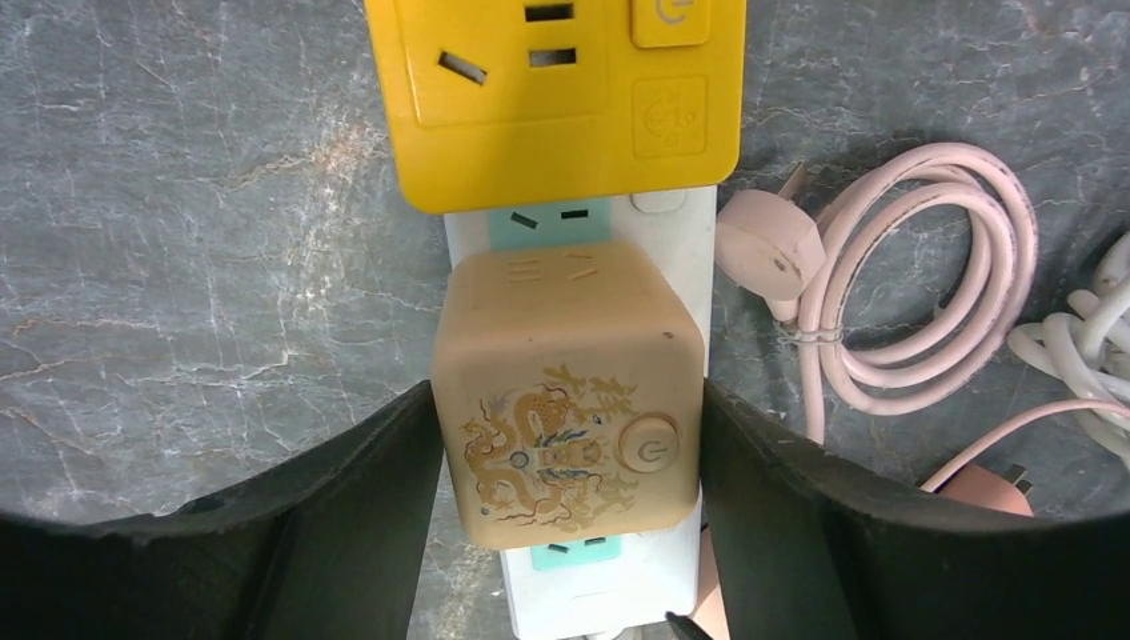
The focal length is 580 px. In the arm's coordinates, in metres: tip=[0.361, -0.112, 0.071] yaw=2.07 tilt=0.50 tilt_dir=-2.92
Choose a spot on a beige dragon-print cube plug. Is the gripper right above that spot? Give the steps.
Beige dragon-print cube plug: pixel (570, 354)
Going straight down, the gripper lands at: (566, 393)
Error right in the image ≈ -0.002 m
Error up in the image ≈ 0.025 m
Image right, in the arm's axes = (cos(yaw), sin(yaw)) = (cos(2.07), sin(2.07)) = (-0.479, 0.878)
Image up, in the arm's axes = (-sin(yaw), cos(yaw)) = (-0.878, -0.479)
Move = error right × image right + error up × image up = -0.002 × (-0.479, 0.878) + 0.025 × (-0.878, -0.479) = (-0.021, -0.014) m
Goal = tip + move = (0.361, -0.112) + (-0.021, -0.014) = (0.340, -0.126) m
Length of the move = √((-0.021)² + (-0.014)²) = 0.025 m
Lined up (within 0.02 m)? 0.025 ≥ 0.02, so no
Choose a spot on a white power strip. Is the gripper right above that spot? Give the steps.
White power strip: pixel (613, 594)
Going straight down, the gripper lands at: (566, 393)
Error right in the image ≈ 0.023 m
Error up in the image ≈ -0.115 m
Image right, in the arm's axes = (cos(yaw), sin(yaw)) = (cos(2.07), sin(2.07)) = (-0.479, 0.878)
Image up, in the arm's axes = (-sin(yaw), cos(yaw)) = (-0.878, -0.479)
Move = error right × image right + error up × image up = 0.023 × (-0.479, 0.878) + (-0.115) × (-0.878, -0.479) = (0.090, 0.075) m
Goal = tip + move = (0.361, -0.112) + (0.090, 0.075) = (0.451, -0.037) m
Length of the move = √(0.090² + 0.075²) = 0.117 m
Lined up (within 0.02 m)? 0.117 ≥ 0.02, so no
